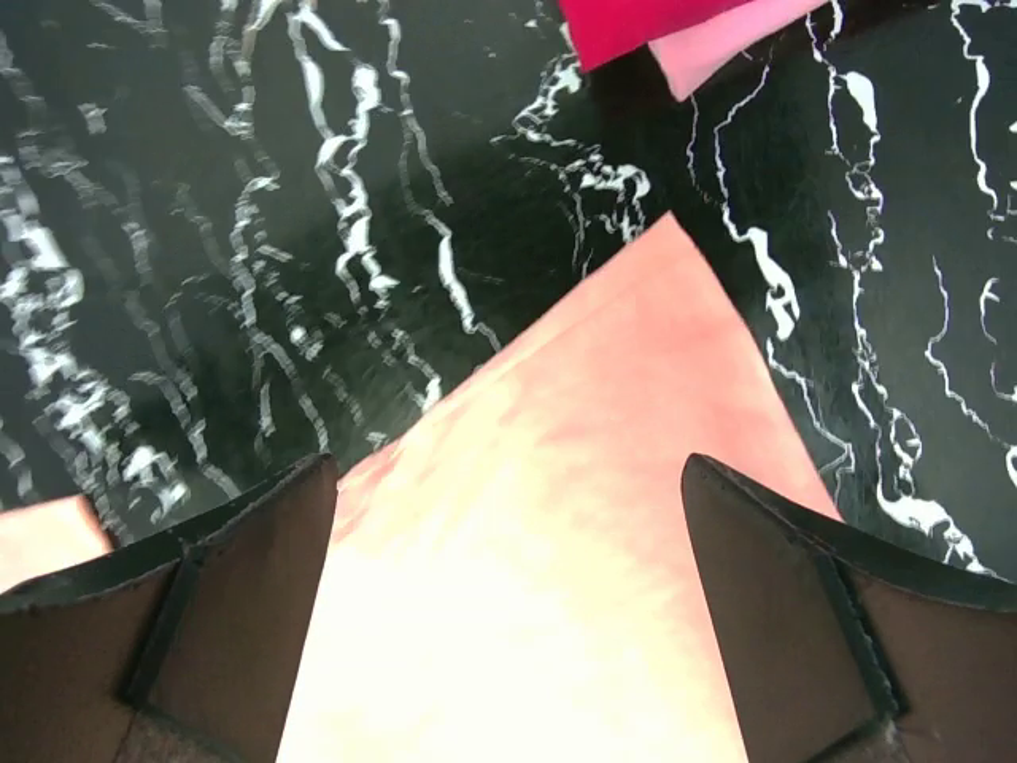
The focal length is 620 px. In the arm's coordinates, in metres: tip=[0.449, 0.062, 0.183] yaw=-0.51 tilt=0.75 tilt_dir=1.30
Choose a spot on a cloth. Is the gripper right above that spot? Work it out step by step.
Cloth: at (510, 612)
Where the gripper would land: (586, 379)
Gap right in the image ~ -0.042 m
Gap up in the image ~ -0.131 m
Image right, in the arm's axes = (cos(yaw), sin(yaw)) = (cos(-0.51), sin(-0.51)) = (0.873, -0.488)
Image up, in the arm's axes = (-sin(yaw), cos(yaw)) = (0.488, 0.873)
Move = gap right * image right + gap up * image up = -0.042 * (0.873, -0.488) + (-0.131) * (0.488, 0.873) = (-0.101, -0.094) m
New position = tip + move = (0.449, 0.062) + (-0.101, -0.094) = (0.348, -0.032) m
Length of the move = sqrt((-0.101)**2 + (-0.094)**2) = 0.138 m
Lined up (within 0.02 m)? 0.138 >= 0.02, so no
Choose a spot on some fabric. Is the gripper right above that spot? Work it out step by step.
Fabric: at (690, 54)
Where the gripper would land: (586, 379)
Gap right in the image ~ 0.044 m
Gap up in the image ~ 0.138 m
Image right, in the arm's axes = (cos(yaw), sin(yaw)) = (cos(-0.51), sin(-0.51)) = (0.873, -0.488)
Image up, in the arm's axes = (-sin(yaw), cos(yaw)) = (0.488, 0.873)
Move = gap right * image right + gap up * image up = 0.044 * (0.873, -0.488) + 0.138 * (0.488, 0.873) = (0.106, 0.099) m
New position = tip + move = (0.449, 0.062) + (0.106, 0.099) = (0.555, 0.161) m
Length of the move = sqrt(0.106**2 + 0.099**2) = 0.145 m
Lined up (within 0.02 m)? 0.145 >= 0.02, so no
